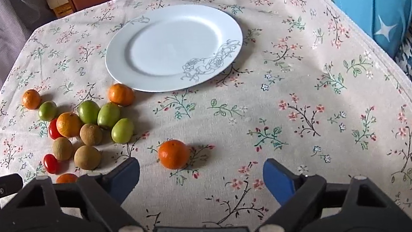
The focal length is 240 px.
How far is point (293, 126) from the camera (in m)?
0.25
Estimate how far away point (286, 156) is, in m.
0.23
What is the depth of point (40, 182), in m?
0.07
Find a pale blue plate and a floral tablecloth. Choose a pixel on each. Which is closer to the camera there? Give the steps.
Pale blue plate: at (172, 17), depth ≈ 39.1 cm
Floral tablecloth: at (315, 89), depth ≈ 27.5 cm
Depths: 27.5 < 39.1
Closer to the camera: floral tablecloth
